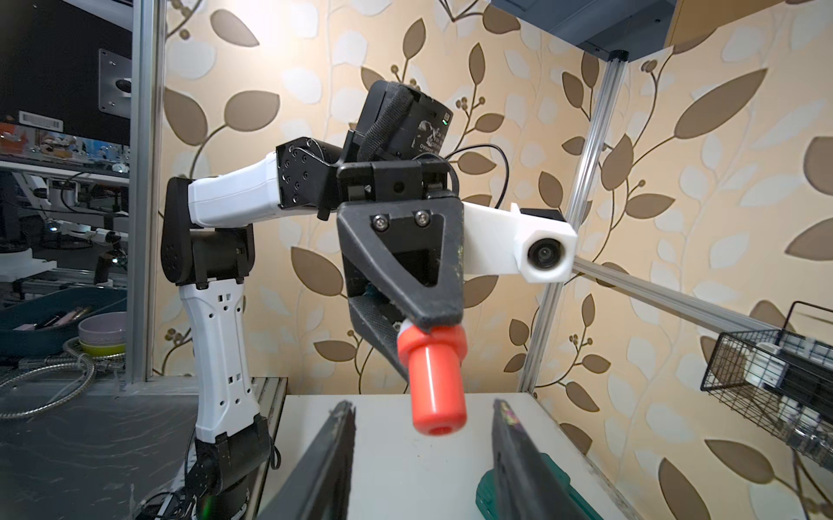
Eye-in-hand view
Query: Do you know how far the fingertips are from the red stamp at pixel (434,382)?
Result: 1.2cm from the fingertips.
